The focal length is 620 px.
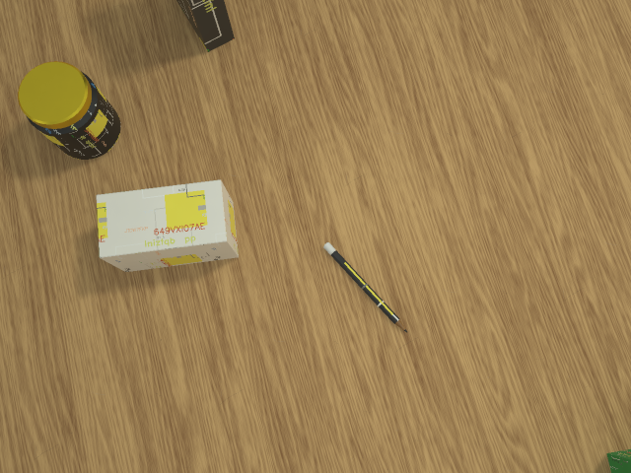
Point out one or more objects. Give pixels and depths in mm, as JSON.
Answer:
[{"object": "jar", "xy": [69, 109], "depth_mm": 630}, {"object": "pencil", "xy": [364, 285], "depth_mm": 676}, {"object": "box", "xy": [167, 226], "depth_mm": 619}]

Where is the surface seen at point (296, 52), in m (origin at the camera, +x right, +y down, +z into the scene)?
(-0.023, -0.222, 0.750)

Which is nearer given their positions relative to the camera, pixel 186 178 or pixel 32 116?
pixel 32 116

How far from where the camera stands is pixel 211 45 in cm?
74.3

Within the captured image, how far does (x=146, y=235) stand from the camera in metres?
0.617

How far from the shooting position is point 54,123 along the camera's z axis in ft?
2.063

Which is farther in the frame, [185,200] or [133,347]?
[133,347]

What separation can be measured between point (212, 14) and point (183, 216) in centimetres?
23.7

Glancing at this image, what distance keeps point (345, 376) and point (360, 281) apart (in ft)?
0.341

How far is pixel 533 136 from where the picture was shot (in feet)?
2.359

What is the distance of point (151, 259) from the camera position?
64.9cm

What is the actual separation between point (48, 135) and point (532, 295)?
544 millimetres

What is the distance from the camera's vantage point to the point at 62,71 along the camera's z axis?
64.0 centimetres

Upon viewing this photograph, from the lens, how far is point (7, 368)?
0.673 m

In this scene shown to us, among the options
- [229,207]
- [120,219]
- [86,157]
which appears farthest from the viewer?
[86,157]

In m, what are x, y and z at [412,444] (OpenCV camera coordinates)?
(0.102, 0.219, 0.644)

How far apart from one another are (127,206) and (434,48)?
0.405 m

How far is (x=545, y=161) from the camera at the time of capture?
2.336ft
